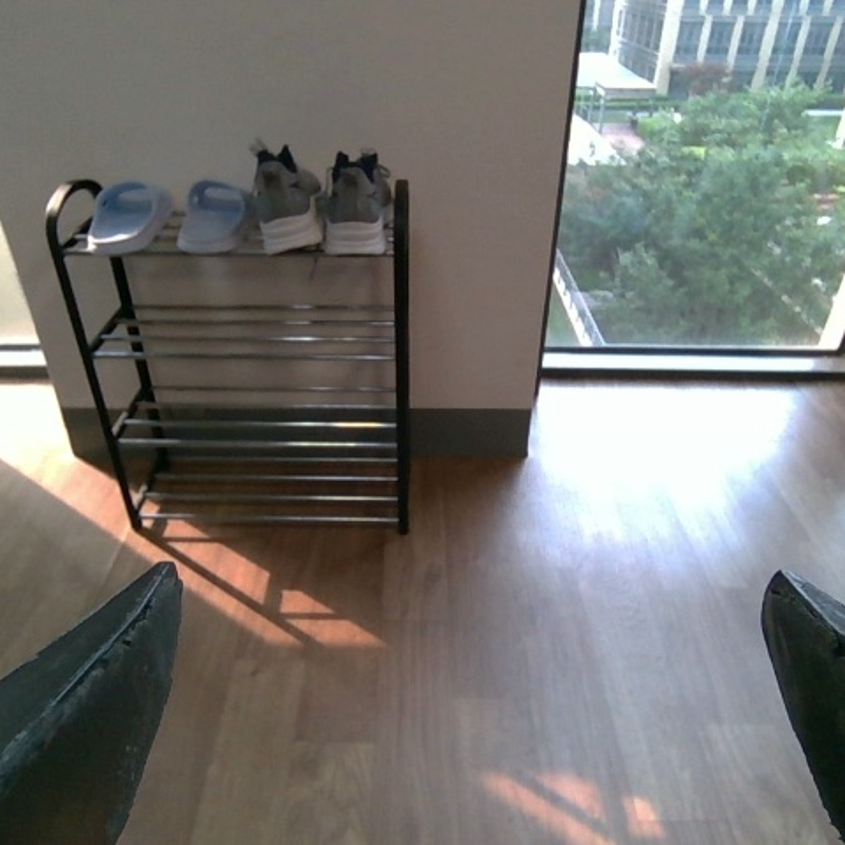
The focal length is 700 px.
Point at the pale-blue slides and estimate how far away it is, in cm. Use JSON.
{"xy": [125, 217], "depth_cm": 101.4}
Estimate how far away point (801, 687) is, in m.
0.089
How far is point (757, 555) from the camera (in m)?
1.184
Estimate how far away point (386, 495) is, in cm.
130.4
